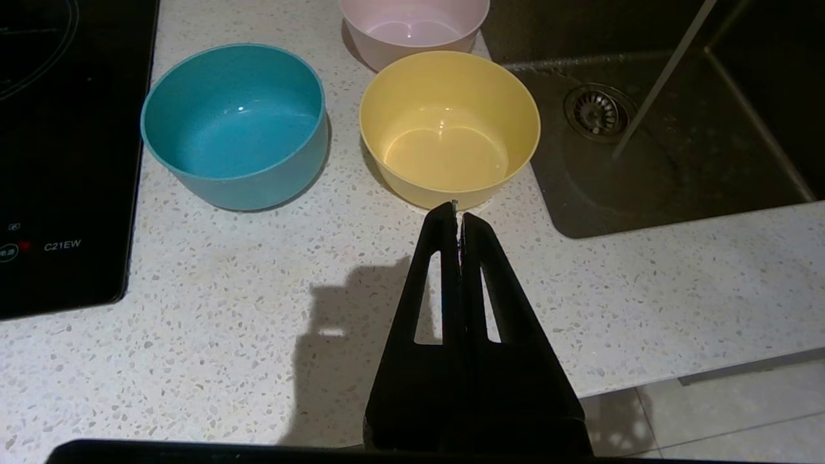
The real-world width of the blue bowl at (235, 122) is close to 11.5 centimeters.
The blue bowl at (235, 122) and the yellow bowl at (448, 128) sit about 16.8 centimeters from each other.
